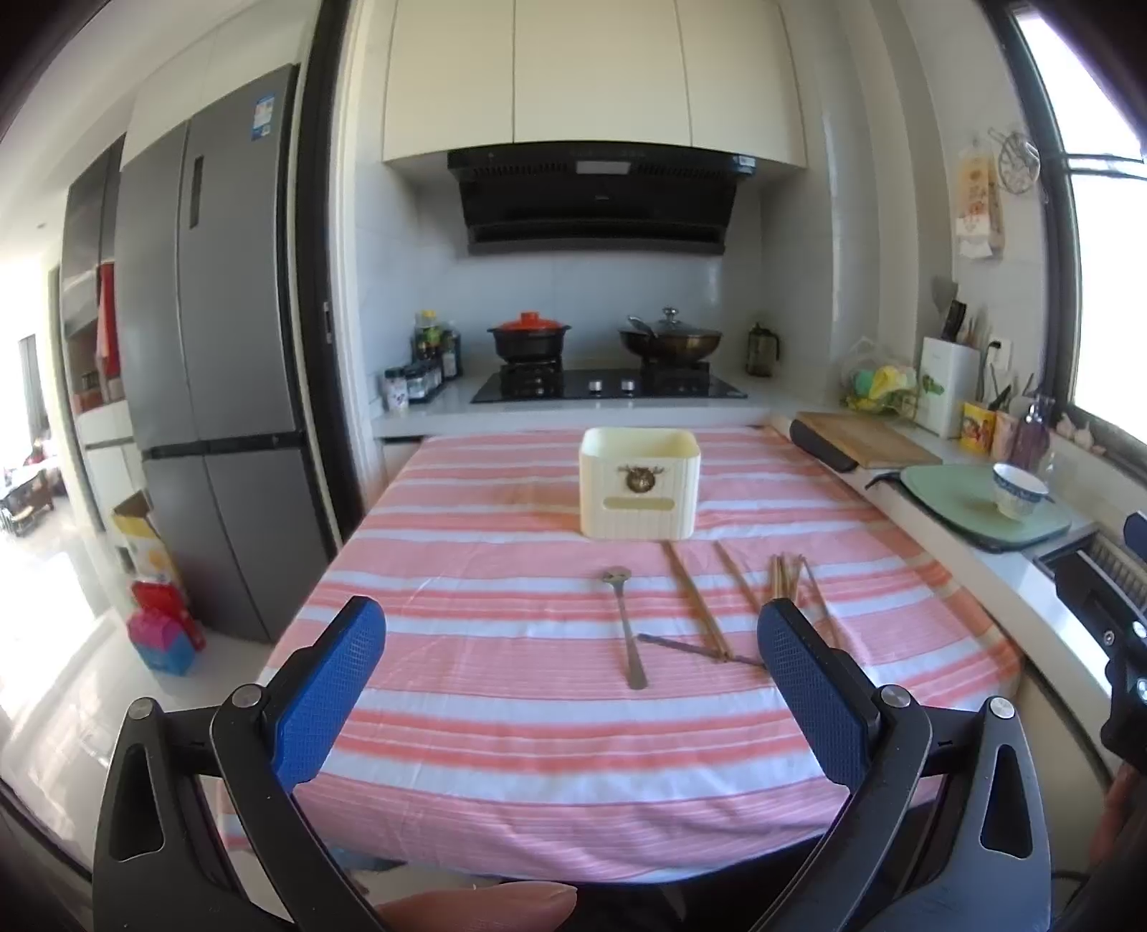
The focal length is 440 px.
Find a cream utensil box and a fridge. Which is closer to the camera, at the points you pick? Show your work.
Cream utensil box: at (639, 474), depth ~ 56.1 cm
Fridge: at (244, 525), depth ~ 108.2 cm
Comparison: 56.1 < 108.2
Closer: cream utensil box
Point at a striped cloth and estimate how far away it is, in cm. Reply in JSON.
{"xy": [495, 745], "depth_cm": 30.5}
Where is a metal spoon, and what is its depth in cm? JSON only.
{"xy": [615, 574], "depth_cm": 53.0}
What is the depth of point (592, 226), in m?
1.28
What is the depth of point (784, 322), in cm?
130.5
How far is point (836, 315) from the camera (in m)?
1.02
